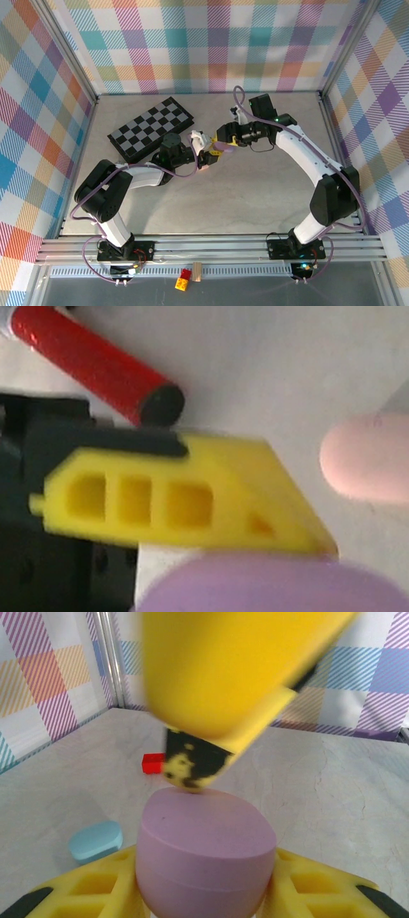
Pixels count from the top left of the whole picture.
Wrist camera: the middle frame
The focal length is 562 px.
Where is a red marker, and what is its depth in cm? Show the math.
Position in the image: (93, 366)
Edges: (73, 379), (100, 336)
Apparent size = √((100 - 73)² + (379 - 336)²) = 51 px
Real size ≈ 3.8 cm
Distance = focal length · real size / apparent size = 562 · 3.8 / 51 = 41.9 cm
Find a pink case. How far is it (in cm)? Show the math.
Position in the image: (389, 459)
Edges: (390, 412), (390, 504)
Apparent size = 504 - 412 = 92 px
Real size ≈ 4.2 cm
Distance = focal length · real size / apparent size = 562 · 4.2 / 92 = 25.7 cm
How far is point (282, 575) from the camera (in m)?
0.10
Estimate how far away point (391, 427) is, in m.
0.25
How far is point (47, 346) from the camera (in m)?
0.44
